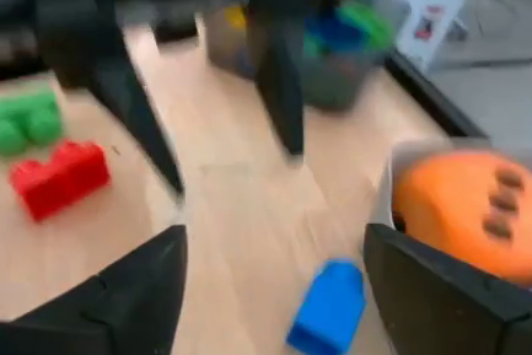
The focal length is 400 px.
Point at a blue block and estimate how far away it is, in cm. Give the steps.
Pixel: (323, 329)
Edge pixels: (304, 298), (358, 322)
Apparent span = √((358 - 304)² + (322 - 298)²) = 59 px
Physical span ≈ 3.2 cm
Distance from the camera = focal length · physical span / apparent span = 400 · 3.2 / 59 = 21.7 cm
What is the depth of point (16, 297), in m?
0.24
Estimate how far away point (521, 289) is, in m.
0.07
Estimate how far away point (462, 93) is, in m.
2.14
